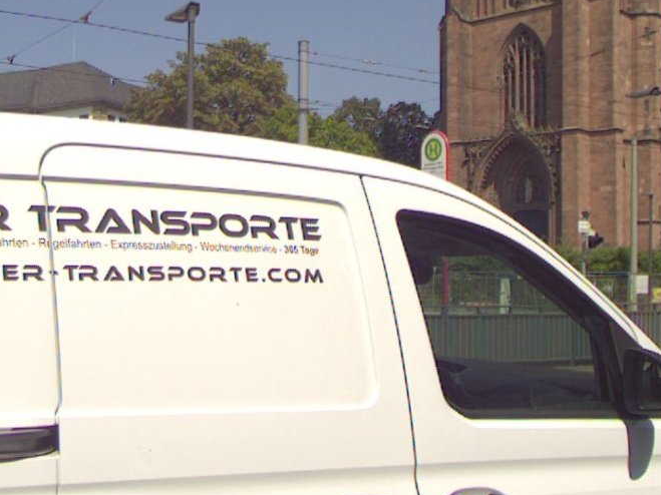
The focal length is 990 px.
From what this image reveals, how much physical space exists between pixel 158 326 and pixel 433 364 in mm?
855

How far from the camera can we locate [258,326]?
2.26 metres

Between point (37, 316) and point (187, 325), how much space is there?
13.7 inches

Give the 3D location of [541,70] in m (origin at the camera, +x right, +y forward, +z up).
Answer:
(14.53, 74.46, 12.07)

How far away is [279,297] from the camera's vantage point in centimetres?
233

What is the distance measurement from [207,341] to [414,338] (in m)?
0.60

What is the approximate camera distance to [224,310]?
2.20m

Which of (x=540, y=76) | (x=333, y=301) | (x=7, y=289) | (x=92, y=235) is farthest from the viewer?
(x=540, y=76)

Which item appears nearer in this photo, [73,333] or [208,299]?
[73,333]

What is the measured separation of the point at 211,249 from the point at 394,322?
54 cm

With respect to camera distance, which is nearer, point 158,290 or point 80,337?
point 80,337

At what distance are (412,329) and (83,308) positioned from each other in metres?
0.85

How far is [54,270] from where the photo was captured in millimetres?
1936

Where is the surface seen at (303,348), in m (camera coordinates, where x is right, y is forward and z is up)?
(-0.07, 2.32, -0.23)

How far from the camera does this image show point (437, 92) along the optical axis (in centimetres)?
7946

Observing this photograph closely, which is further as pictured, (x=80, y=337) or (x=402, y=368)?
(x=402, y=368)

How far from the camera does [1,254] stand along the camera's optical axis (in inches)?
75.1

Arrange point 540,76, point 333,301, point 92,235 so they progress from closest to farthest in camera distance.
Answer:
point 92,235, point 333,301, point 540,76

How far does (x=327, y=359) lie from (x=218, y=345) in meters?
0.31

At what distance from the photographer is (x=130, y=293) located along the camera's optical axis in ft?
6.79

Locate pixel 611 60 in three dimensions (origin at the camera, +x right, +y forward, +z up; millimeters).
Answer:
(18663, 72127, 12187)

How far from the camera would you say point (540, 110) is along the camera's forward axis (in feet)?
244

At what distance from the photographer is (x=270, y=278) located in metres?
2.30
